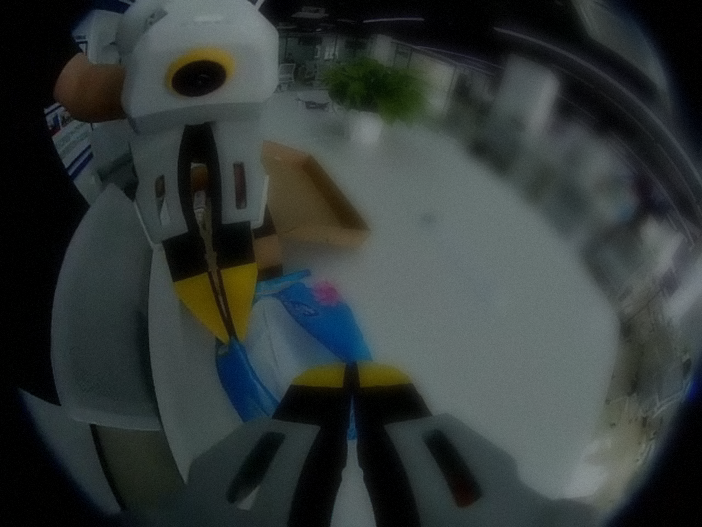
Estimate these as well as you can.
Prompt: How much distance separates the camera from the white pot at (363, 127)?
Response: 70.9 centimeters, roughly.

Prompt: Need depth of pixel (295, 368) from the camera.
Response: Pixel (295, 368) sits about 12.4 centimeters away.

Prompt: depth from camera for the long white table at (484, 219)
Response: 55.2 centimeters, roughly.

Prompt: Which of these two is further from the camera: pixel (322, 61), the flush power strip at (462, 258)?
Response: Probably pixel (322, 61).

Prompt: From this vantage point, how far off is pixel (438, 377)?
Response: About 28.3 centimeters from the camera.

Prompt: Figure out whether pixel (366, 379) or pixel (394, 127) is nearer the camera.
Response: It looks like pixel (366, 379) is nearer.

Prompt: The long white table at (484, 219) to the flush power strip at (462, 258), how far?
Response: That's roughly 20.1 centimeters.

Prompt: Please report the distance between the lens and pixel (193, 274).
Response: Looks like 9.7 centimeters.

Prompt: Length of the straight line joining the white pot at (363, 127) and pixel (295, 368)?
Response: Somewhere around 78.5 centimeters.

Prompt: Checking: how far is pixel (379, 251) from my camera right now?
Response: It's roughly 42.4 centimeters from the lens.

